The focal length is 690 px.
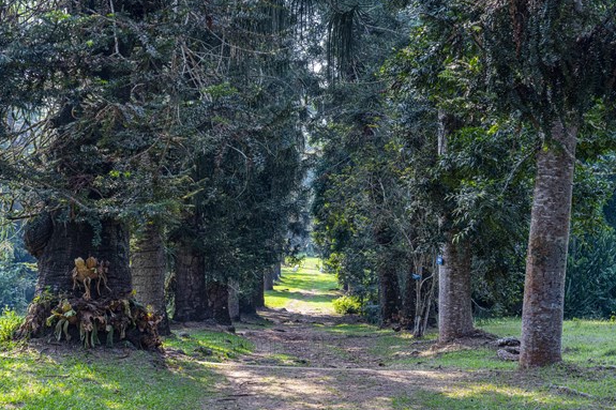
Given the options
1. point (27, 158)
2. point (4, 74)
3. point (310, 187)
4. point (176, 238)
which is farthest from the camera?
point (310, 187)

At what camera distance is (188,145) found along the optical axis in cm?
1021

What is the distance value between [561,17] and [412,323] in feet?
52.6

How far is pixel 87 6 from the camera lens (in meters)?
10.6

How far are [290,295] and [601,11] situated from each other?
134 ft

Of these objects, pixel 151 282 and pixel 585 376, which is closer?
pixel 585 376

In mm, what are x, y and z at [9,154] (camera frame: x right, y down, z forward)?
(-4502, -758, 10398)

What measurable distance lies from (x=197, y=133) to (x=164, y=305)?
6.08m

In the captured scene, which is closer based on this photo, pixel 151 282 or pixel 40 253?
pixel 40 253

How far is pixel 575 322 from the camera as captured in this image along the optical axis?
2194cm

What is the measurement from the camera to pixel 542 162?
31.4ft

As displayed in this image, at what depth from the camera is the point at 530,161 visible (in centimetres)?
1117

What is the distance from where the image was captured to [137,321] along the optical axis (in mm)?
10671

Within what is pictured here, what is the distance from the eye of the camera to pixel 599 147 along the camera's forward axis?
35.4ft

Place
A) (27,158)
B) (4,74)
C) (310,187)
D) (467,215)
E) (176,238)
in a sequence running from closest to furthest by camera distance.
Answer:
1. (4,74)
2. (27,158)
3. (467,215)
4. (176,238)
5. (310,187)

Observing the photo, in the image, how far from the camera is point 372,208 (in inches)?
748

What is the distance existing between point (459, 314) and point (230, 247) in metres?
8.10

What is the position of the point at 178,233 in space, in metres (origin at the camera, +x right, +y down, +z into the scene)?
(-3.65, 0.81, 19.48)

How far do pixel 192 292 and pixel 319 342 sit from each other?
4.23 meters

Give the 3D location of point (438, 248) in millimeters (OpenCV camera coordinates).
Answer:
(2756, 926, 14622)

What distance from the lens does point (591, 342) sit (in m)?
15.3

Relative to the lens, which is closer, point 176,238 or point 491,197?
point 491,197

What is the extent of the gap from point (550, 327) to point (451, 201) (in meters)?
4.83
